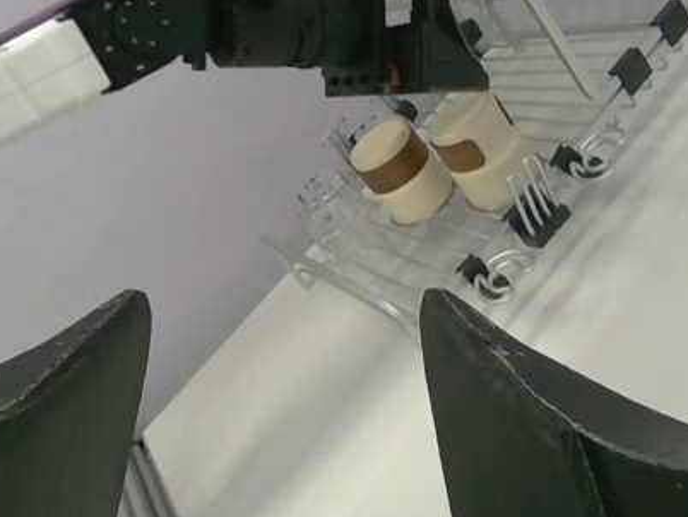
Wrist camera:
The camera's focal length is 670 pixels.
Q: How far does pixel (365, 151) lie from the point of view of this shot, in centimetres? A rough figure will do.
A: 65
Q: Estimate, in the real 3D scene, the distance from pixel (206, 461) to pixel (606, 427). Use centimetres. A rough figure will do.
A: 67
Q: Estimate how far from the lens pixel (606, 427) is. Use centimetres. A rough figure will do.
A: 8
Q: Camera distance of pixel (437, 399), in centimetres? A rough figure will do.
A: 14
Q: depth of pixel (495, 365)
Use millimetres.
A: 102
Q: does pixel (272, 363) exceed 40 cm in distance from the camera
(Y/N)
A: Y.
